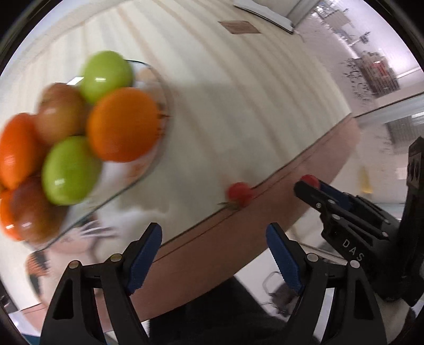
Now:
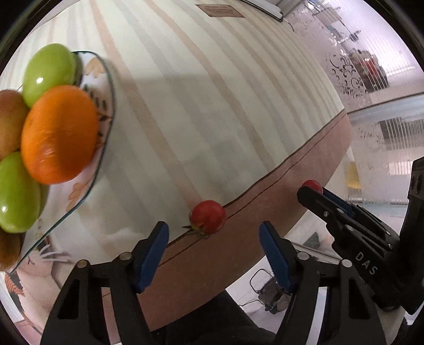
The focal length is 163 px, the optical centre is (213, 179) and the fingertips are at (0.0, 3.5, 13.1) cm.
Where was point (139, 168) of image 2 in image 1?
[185, 157]
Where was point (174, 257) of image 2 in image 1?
[209, 230]
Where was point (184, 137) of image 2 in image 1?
[219, 134]
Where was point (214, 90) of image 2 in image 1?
[240, 97]
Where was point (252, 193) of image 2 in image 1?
[272, 180]
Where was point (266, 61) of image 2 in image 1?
[279, 73]
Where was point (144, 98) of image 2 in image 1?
[187, 102]
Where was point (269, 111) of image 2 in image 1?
[283, 115]
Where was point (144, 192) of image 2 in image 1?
[188, 175]
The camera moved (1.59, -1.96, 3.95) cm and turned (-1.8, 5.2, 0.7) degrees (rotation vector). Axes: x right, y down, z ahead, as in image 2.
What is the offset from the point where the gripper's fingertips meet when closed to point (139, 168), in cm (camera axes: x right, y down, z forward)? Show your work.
Same point in image 1: (185, 157)
Lens distortion: too large to triangulate
Depth ≈ 12.5 cm
Right of the camera ≈ -6.1 cm
Down from the camera ≈ -0.9 cm
From the fingertips = (right, down, depth) − fingertips = (-6.1, -0.9, 12.5) − (0.0, 3.5, 13.1) = (-6.1, -4.4, -0.6) cm
Between the fingers? no
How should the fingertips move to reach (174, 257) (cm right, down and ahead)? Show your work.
Same point in image 1: (209, 230)
Lens distortion: too large to triangulate
Depth ≈ 13.1 cm
Right of the camera ≈ -3.4 cm
Down from the camera ≈ 6.9 cm
From the fingertips = (right, down, depth) − fingertips = (-3.4, 6.9, 13.1) − (0.0, 3.5, 13.1) = (-3.4, 3.4, 0.0) cm
Between the fingers? no
